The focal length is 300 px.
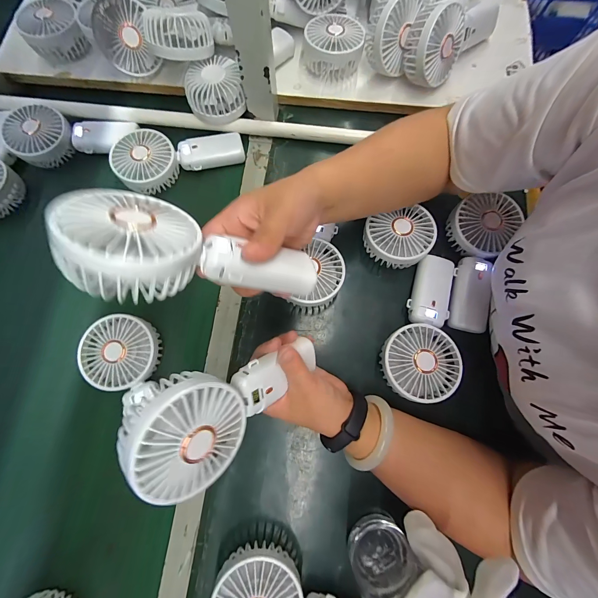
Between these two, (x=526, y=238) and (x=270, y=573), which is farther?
(x=270, y=573)

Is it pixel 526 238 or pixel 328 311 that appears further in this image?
pixel 328 311

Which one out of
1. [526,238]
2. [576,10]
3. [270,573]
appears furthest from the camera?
[576,10]

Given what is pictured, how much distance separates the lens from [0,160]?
425 millimetres

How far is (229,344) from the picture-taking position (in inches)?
15.04

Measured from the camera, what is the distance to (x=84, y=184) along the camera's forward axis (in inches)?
18.08

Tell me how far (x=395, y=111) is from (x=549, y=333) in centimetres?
39.1

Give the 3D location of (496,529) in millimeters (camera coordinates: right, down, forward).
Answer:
(172, 201, 258)

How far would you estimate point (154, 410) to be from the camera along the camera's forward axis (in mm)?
195

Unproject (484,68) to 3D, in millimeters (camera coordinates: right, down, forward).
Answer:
(289, -359, 462)

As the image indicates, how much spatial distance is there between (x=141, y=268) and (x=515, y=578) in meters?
0.329

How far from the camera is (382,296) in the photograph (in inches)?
15.61

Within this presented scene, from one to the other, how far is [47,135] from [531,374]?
0.657 meters

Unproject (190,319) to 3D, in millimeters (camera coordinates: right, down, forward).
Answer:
(-150, 29, 409)

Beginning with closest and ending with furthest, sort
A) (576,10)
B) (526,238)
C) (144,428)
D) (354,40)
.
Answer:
1. (144,428)
2. (526,238)
3. (354,40)
4. (576,10)

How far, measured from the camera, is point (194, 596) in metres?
0.313

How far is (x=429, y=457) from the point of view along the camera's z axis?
28.8 cm

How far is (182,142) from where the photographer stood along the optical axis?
1.422 feet

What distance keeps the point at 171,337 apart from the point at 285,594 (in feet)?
0.990

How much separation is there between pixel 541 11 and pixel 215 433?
1307 millimetres

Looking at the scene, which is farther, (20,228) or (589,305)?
(20,228)

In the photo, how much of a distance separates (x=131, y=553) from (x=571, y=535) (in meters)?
0.471

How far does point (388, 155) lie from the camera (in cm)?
31.4
